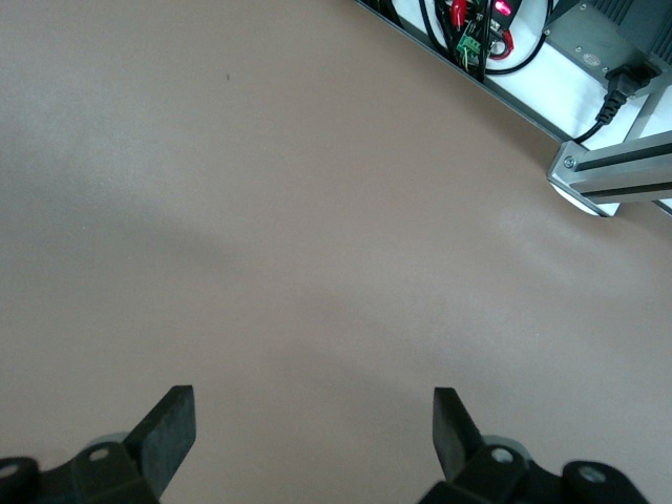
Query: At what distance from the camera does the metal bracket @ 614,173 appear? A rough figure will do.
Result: 34 centimeters
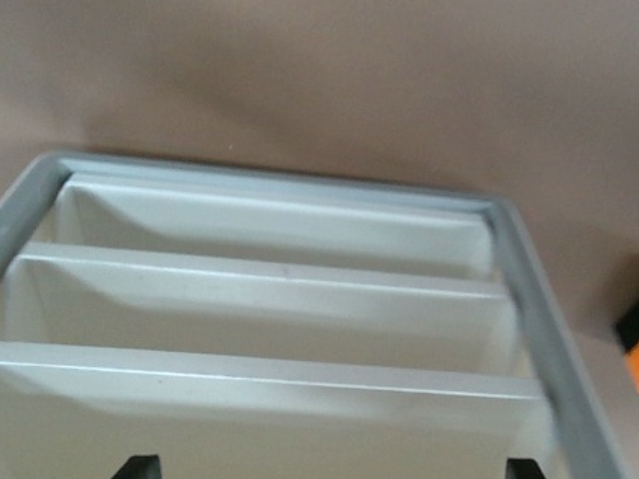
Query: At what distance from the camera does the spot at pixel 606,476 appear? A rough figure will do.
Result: 22 centimeters
